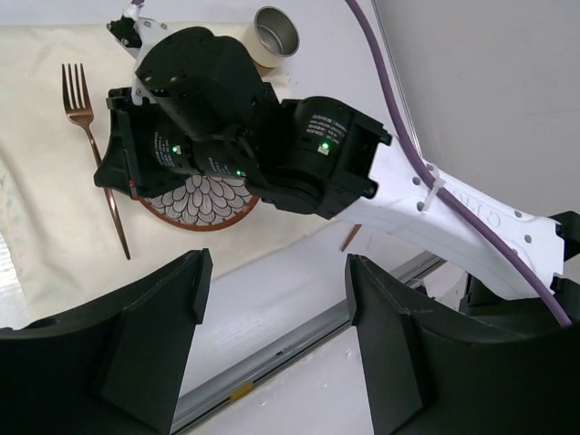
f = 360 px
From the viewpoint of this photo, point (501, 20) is 67 cm away.
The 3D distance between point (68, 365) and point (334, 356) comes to 59 cm.
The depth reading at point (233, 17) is 58 cm.
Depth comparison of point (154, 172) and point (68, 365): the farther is point (154, 172).
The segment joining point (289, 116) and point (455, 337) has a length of 24 cm.
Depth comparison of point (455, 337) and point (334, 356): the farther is point (334, 356).
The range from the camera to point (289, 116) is 28 cm.
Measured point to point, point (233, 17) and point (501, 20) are 50 cm apart.
